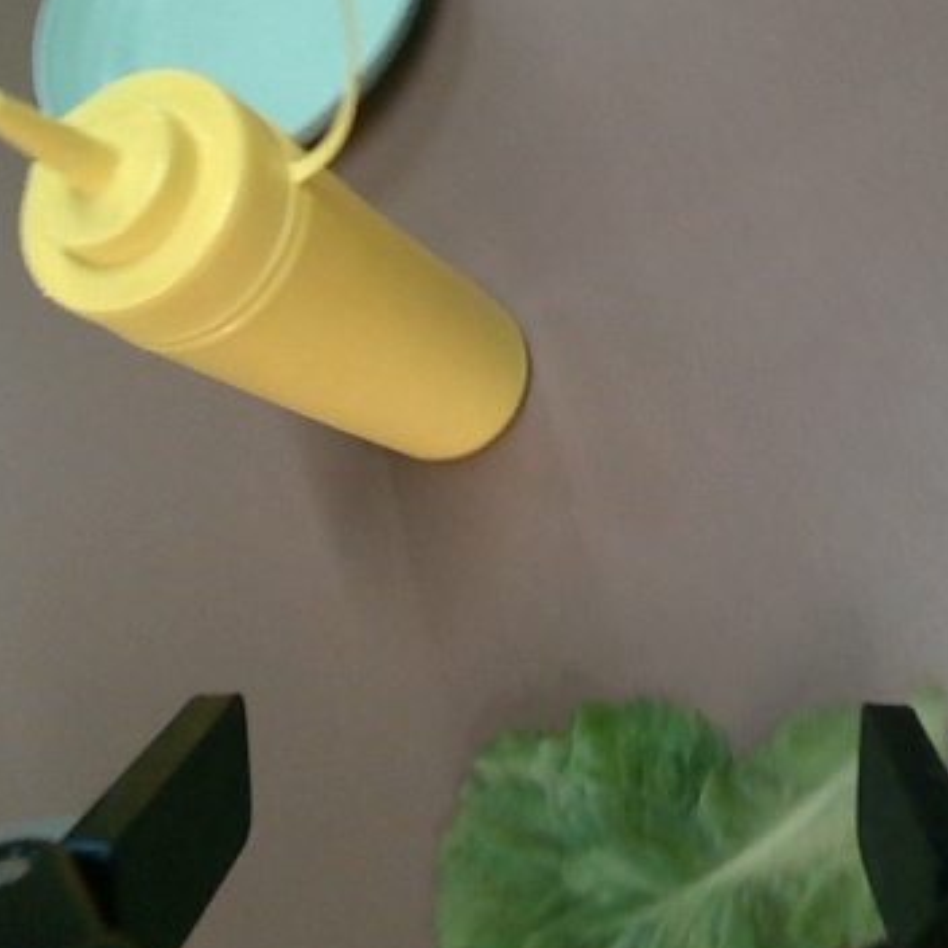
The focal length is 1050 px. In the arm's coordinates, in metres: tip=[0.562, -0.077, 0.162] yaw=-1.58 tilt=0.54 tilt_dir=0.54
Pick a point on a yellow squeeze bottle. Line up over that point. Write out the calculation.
Yellow squeeze bottle: pixel (184, 227)
Where the gripper would land: (760, 717)
Offset right in the image ≈ -0.088 m
Offset up in the image ≈ 0.101 m
Image right, in the arm's axes = (cos(yaw), sin(yaw)) = (cos(-1.58), sin(-1.58)) = (-0.009, -1.000)
Image up, in the arm's axes = (-sin(yaw), cos(yaw)) = (1.000, -0.009)
Move = offset right · image right + offset up · image up = -0.088 · (-0.009, -1.000) + 0.101 · (1.000, -0.009) = (0.102, 0.087) m
Goal = tip + move = (0.562, -0.077) + (0.102, 0.087) = (0.664, 0.010) m
Length of the move = √(0.102² + 0.087²) = 0.134 m
Lined up to begin with (within 0.02 m)? 0.134 ≥ 0.02, so no
